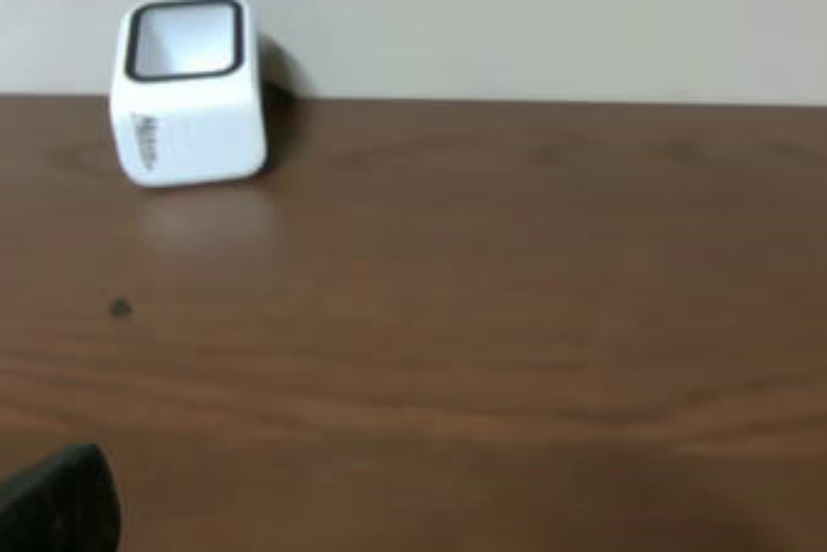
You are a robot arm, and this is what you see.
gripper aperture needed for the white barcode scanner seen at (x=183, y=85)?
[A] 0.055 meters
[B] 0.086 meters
[B]
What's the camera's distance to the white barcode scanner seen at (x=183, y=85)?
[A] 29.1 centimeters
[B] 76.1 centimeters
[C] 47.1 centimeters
[C]
